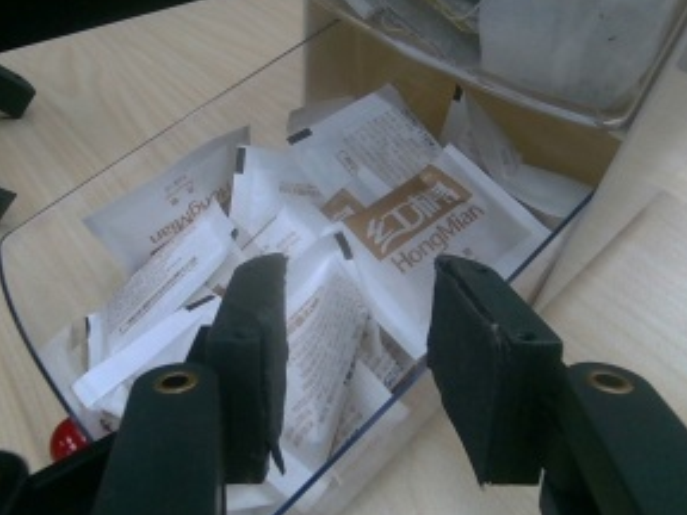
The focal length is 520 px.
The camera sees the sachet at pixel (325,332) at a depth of 0.16m.
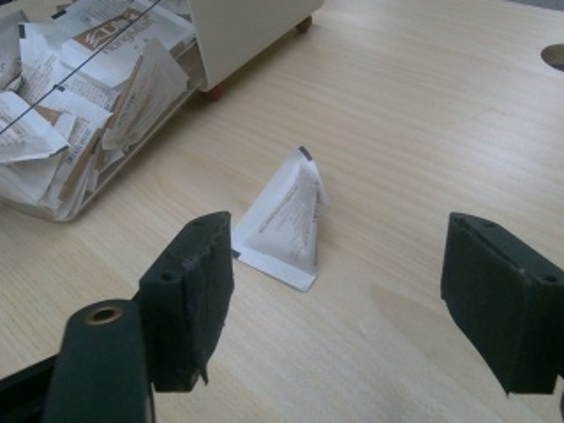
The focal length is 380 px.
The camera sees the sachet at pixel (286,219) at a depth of 0.19m.
